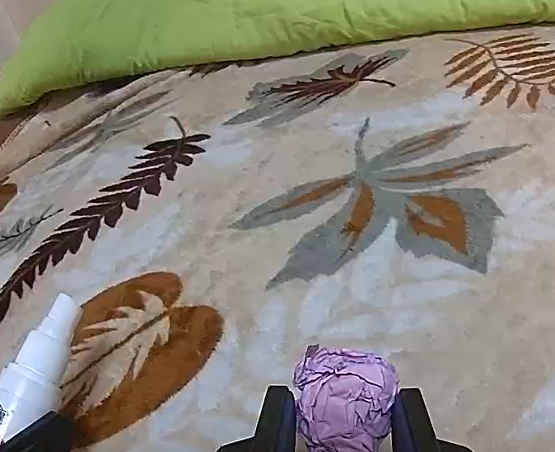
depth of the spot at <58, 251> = 342 mm
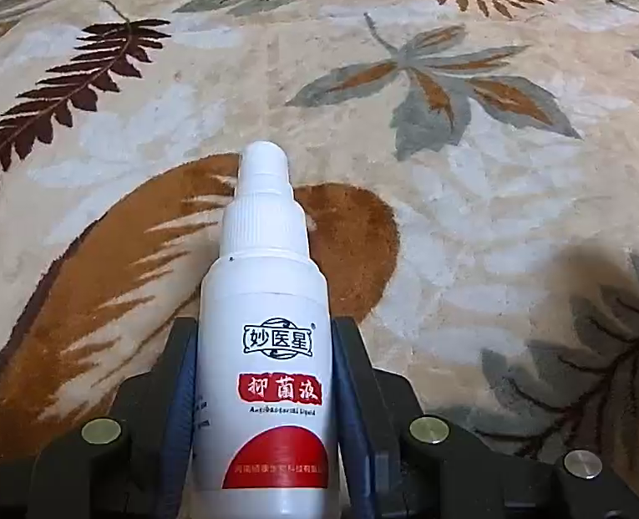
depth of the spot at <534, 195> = 206 mm
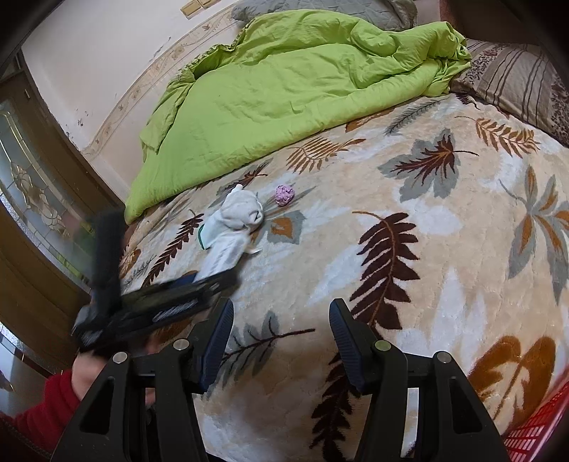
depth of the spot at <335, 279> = 188 mm
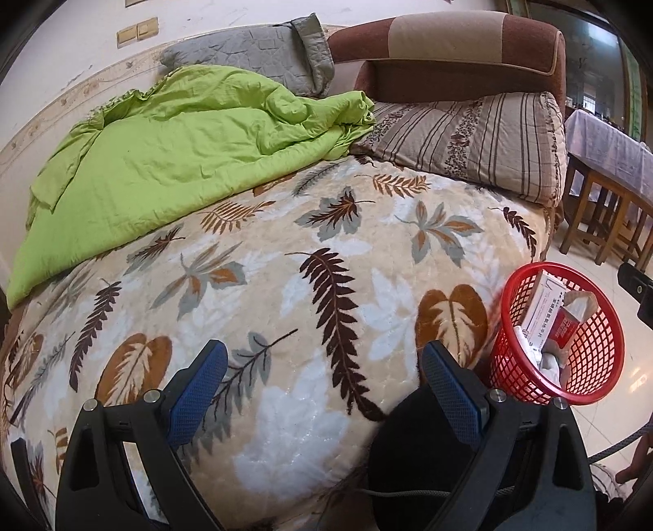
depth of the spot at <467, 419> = 63 mm
